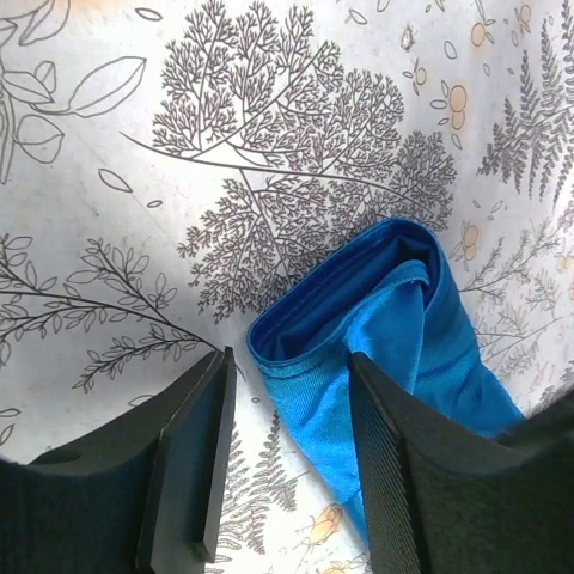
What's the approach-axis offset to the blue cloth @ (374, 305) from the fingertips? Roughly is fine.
Roughly 0.02 m ahead of the tips.
